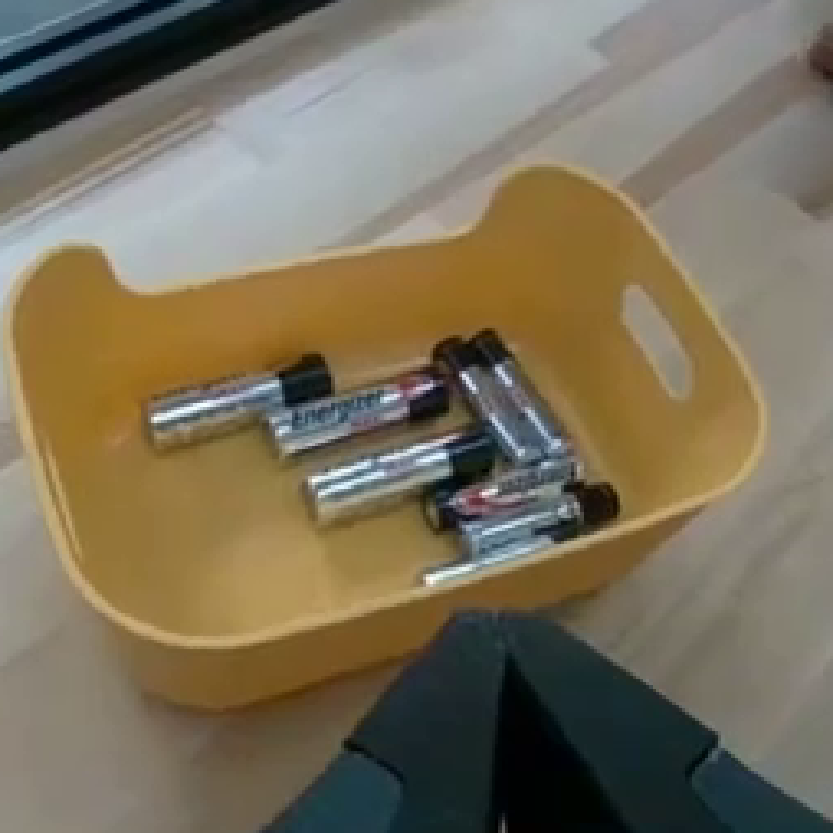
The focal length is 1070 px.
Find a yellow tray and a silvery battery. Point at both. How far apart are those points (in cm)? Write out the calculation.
Yellow tray: at (254, 601), depth ~ 25.1 cm
Silvery battery: at (313, 424), depth ~ 26.9 cm
Gap in the image plane ~ 4.4 cm
Depth gap = 26.9 - 25.1 = 1.8 cm
Distance = sqrt(gap in the image plane**2 + depth gap**2) = sqrt(4.4**2 + 1.8**2) = 4.8 cm
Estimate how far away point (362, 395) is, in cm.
27.6
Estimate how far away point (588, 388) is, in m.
0.286
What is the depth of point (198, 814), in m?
0.225
